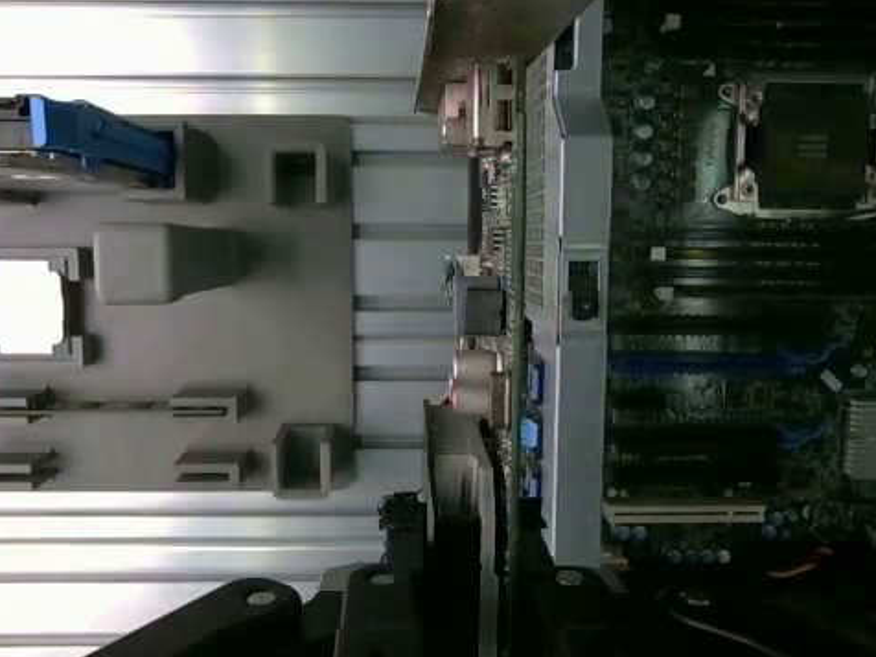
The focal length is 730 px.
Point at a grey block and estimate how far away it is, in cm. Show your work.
Position in the image: (151, 264)
Edges: (167, 225), (167, 302)
Apparent size = 302 - 225 = 77 px
Actual size ~ 2.8 cm
Distance from the camera = focal length * actual size / apparent size = 730 * 2.8 / 77 = 26.5 cm
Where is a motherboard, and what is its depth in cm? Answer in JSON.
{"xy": [810, 273], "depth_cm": 39.0}
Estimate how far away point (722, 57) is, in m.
0.38
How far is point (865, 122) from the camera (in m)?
0.38
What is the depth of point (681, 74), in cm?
37.8
